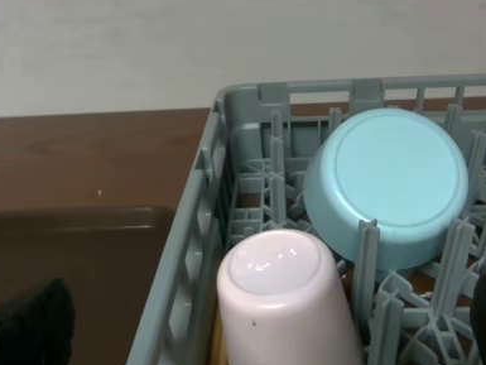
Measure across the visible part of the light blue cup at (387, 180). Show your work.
Real size ≈ 11.0 cm
Edges: (347, 259), (421, 117)
Apparent size = √((421 − 347)² + (259 − 117)²) = 160 px
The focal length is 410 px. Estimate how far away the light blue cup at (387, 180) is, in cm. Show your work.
Distance = focal length × real size / apparent size = 410 × 11.0 / 160 = 28.2 cm
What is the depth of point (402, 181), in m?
0.263
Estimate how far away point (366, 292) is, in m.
0.253
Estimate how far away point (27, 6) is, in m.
0.558
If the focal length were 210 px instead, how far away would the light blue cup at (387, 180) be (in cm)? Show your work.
Distance = focal length × real size / apparent size = 210 × 11.0 / 160 = 14.4 cm
